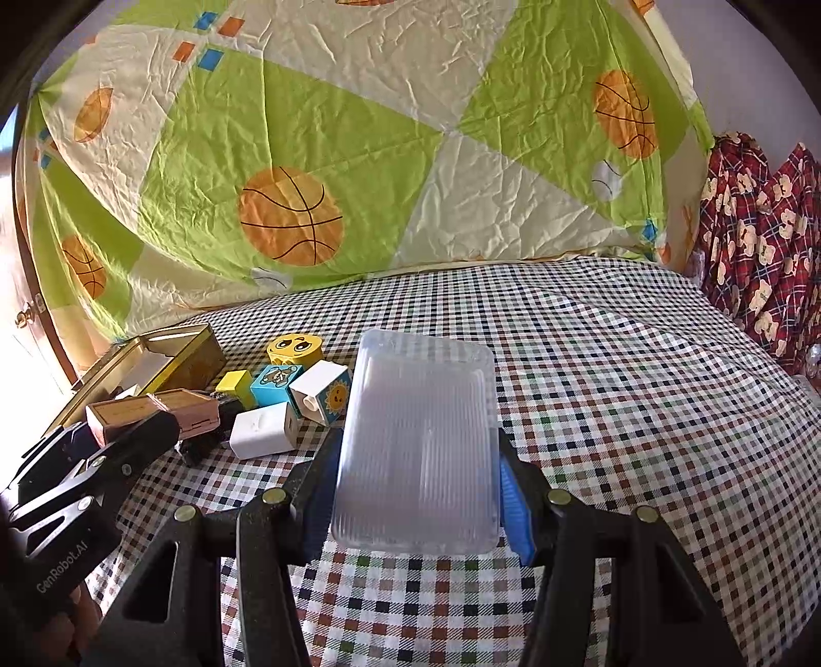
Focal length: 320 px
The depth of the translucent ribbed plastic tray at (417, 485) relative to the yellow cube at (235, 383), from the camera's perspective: closer.
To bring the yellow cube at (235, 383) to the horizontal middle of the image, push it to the right.
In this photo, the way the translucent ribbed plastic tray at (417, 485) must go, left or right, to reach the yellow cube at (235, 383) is left.
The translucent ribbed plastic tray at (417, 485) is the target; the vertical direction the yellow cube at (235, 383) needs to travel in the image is down.
